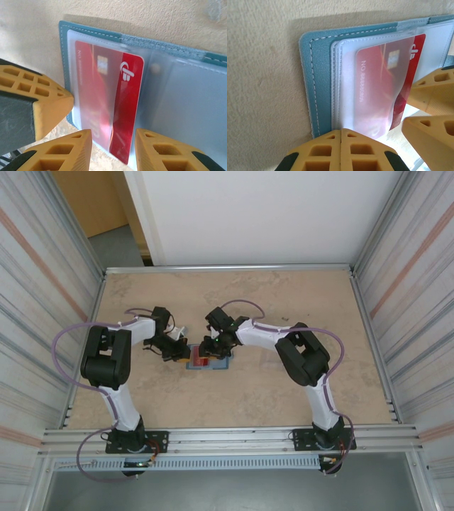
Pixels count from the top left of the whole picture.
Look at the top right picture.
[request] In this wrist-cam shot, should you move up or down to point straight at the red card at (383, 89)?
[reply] Up.
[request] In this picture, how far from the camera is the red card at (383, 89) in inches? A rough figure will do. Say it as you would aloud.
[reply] Four inches.
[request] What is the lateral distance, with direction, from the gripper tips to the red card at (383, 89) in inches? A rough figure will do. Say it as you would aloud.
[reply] Right by one inch.
